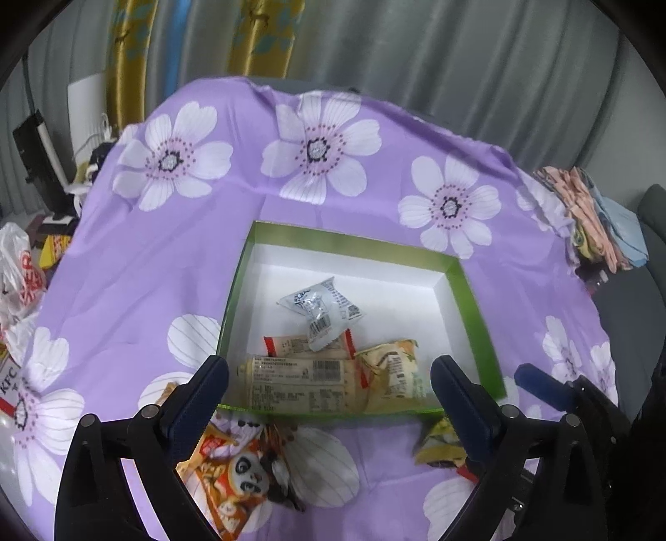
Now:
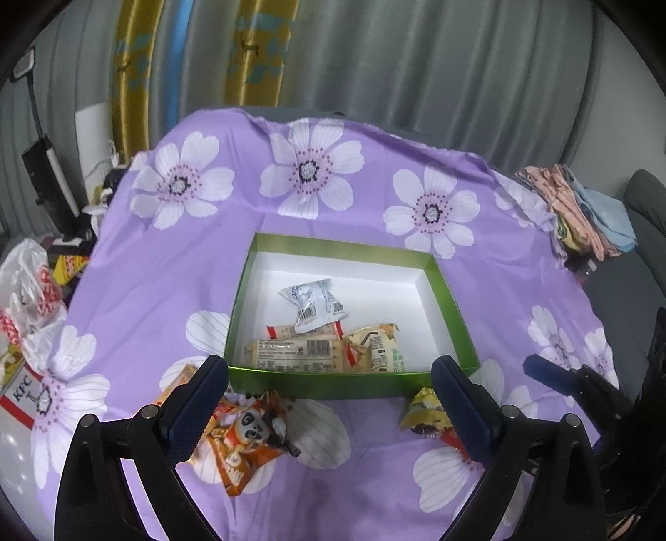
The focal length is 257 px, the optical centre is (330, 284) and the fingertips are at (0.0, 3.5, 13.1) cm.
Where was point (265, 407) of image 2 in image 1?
[263, 448]
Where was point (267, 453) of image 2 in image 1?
[267, 500]
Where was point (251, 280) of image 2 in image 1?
[246, 278]
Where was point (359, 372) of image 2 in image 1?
[372, 398]
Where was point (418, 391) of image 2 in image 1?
[438, 421]
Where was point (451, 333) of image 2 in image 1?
[473, 348]
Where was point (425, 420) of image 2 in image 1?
[444, 456]
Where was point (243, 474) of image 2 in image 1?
[239, 520]
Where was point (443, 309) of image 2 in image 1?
[466, 321]
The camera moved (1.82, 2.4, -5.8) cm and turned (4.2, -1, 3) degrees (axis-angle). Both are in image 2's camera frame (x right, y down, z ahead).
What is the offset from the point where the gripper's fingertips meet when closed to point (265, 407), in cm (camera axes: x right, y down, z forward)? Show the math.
Match in image 1: (263, 448)
Lens distortion: too large to triangulate
Depth by eye ≈ 20.5 cm
Right of the camera ≈ -5.8 cm
Down from the camera ≈ 11.0 cm
From the fingertips = (right, down, depth) − fingertips = (-5.8, 11.0, 20.5) − (0.0, 3.5, 13.1) = (-5.8, 7.5, 7.4) cm
Between the fingers? no
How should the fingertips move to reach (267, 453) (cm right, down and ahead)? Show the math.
Match in image 1: (267, 500)
Lens distortion: too large to triangulate
Depth by eye ≈ 18.9 cm
Right of the camera ≈ -5.6 cm
Down from the camera ≈ 15.2 cm
From the fingertips = (right, down, depth) − fingertips = (-5.6, 15.2, 18.9) − (0.0, 3.5, 13.1) = (-5.6, 11.7, 5.8) cm
Between the fingers? no
